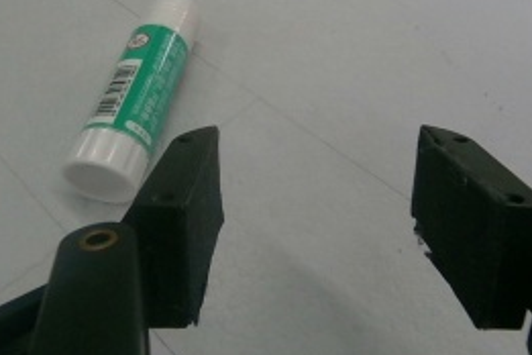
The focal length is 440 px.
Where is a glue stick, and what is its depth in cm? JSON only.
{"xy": [113, 151], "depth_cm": 14.3}
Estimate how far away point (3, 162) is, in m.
0.167
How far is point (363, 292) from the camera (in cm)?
14.2
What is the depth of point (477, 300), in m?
0.078
